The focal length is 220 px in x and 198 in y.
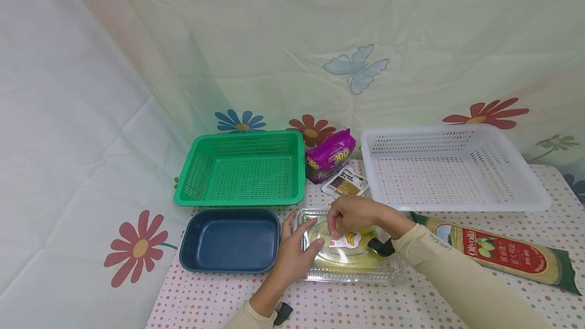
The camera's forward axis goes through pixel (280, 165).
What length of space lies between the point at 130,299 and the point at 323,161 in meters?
0.556

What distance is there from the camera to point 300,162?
0.585m

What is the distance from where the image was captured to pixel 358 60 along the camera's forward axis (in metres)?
0.418

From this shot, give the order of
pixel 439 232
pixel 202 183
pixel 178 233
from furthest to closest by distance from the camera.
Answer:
1. pixel 202 183
2. pixel 178 233
3. pixel 439 232

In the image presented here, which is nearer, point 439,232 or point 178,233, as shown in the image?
point 439,232

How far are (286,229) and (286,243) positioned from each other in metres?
0.044

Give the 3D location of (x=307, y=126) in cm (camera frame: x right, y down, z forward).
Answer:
(7.7, -12.6, 63.0)

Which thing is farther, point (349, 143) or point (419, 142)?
point (419, 142)

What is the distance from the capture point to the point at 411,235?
0.349 metres

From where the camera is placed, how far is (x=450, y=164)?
629 millimetres

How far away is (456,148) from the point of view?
24.83 inches

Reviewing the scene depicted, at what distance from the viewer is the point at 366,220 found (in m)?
0.392

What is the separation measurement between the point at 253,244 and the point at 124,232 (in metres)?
0.291

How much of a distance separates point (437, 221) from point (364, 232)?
18.1 cm

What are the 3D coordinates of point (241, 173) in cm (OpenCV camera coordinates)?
(-13.2, 2.9, 72.9)

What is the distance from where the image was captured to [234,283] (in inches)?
21.08

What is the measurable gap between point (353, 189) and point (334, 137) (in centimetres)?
17.5

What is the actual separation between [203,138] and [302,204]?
397 mm

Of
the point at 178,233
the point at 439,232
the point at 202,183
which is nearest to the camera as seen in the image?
the point at 439,232

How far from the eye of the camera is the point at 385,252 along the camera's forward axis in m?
0.408

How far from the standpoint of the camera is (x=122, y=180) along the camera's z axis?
17.32 inches

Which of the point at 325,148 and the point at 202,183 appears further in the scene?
the point at 202,183

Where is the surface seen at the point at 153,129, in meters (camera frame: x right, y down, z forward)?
(-0.306, -0.095, 0.522)
